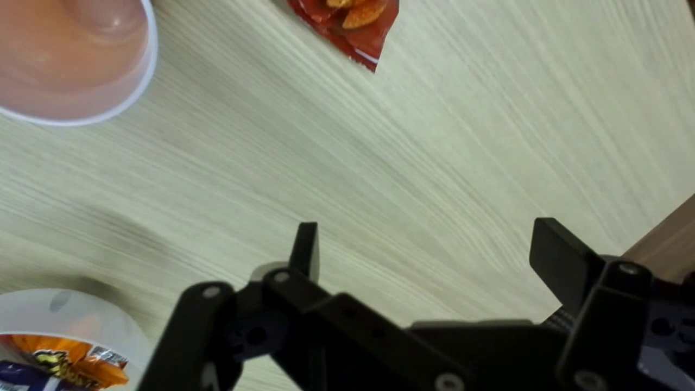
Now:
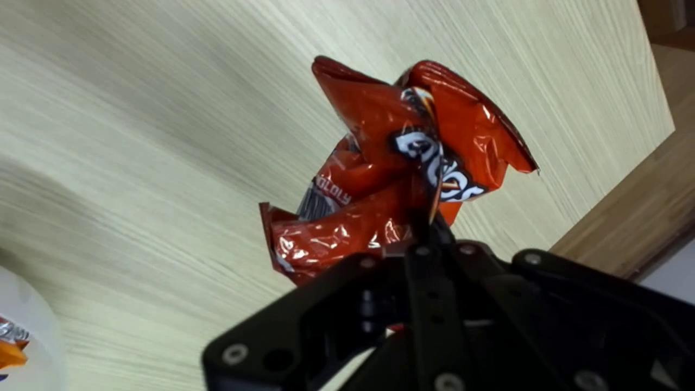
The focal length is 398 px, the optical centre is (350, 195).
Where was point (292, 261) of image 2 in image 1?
moved
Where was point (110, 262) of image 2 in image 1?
hidden
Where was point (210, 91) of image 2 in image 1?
[279, 150]
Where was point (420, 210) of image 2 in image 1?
moved
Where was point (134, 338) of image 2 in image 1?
hidden
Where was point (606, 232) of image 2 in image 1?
[666, 238]
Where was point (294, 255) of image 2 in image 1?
hidden
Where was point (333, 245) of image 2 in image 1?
hidden
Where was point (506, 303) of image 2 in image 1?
on the gripper
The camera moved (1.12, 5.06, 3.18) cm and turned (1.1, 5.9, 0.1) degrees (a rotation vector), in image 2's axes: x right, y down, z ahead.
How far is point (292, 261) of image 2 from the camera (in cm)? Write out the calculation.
Match in image 1: it moved, so can't triangulate
Estimated depth: about 15.4 cm
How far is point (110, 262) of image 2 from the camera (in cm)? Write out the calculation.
Match in image 1: hidden, so can't triangulate
Estimated depth: about 36.4 cm
